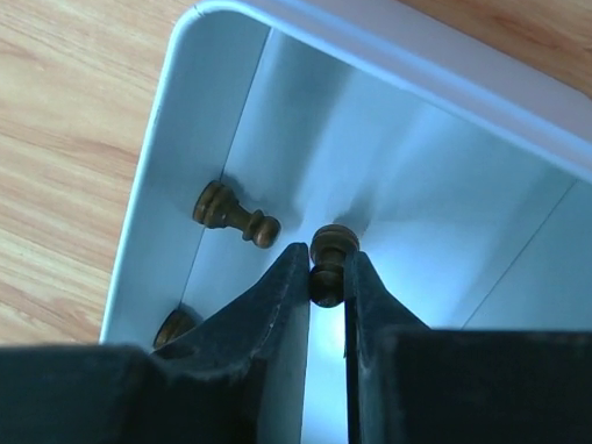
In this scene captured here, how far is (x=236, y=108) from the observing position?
154mm

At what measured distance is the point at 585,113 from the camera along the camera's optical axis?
107 mm

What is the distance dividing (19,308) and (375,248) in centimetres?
17.8

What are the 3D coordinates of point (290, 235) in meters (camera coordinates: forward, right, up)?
(0.179, -0.002, -0.005)

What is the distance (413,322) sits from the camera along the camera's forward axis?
8.7 centimetres

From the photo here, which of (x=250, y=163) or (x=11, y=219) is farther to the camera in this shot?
(x=11, y=219)

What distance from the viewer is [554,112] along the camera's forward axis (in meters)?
0.092

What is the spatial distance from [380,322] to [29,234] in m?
0.185

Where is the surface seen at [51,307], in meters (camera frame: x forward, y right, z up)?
(0.242, -0.111, -0.039)

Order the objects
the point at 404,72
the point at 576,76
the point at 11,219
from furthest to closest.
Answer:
the point at 11,219, the point at 576,76, the point at 404,72

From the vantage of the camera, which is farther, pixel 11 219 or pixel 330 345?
pixel 11 219

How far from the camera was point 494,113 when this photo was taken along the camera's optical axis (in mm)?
79

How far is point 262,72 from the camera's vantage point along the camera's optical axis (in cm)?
15.2

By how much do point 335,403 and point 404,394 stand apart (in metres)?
0.193

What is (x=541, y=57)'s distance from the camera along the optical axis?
0.412 feet

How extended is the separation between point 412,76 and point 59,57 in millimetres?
140

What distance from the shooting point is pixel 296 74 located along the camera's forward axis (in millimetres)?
149
